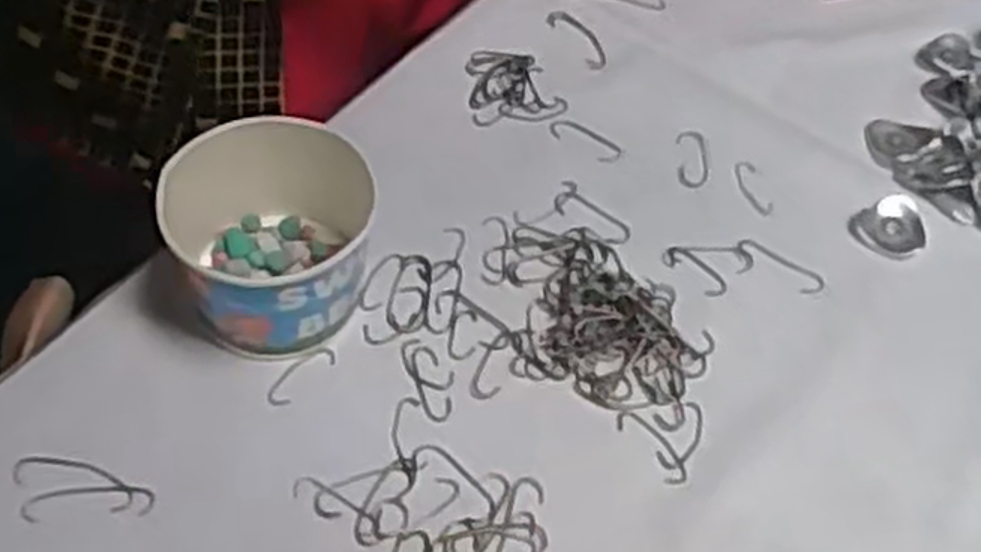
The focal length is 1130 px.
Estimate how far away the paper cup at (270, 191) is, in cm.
52.5
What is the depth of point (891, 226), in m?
0.593
